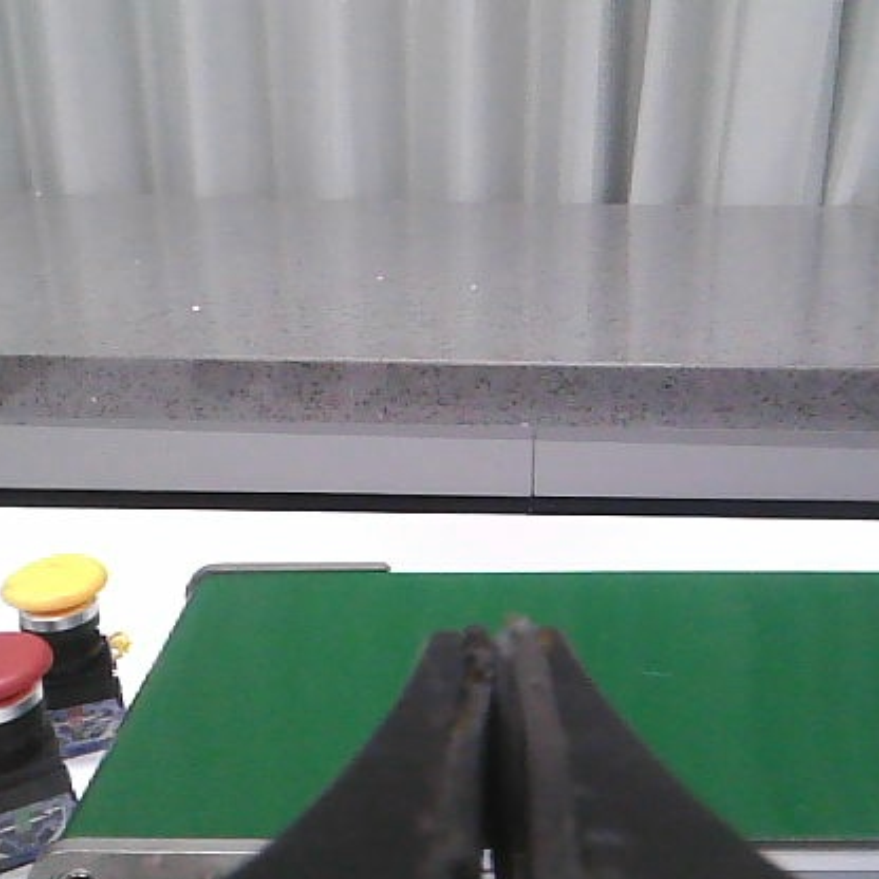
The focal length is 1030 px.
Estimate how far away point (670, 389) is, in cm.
59.2
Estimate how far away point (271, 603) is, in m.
0.392
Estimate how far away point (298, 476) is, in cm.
62.7
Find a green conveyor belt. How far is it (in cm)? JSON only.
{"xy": [825, 706], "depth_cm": 33.3}
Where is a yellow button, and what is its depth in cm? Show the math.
Pixel: (51, 586)
Edges: (5, 584), (104, 584)
Size in pixels = 104 - 5 = 99 px
Actual size ≈ 3.6 cm
Distance = focal length * actual size / size in pixels = 1030 * 3.6 / 99 = 37.5 cm
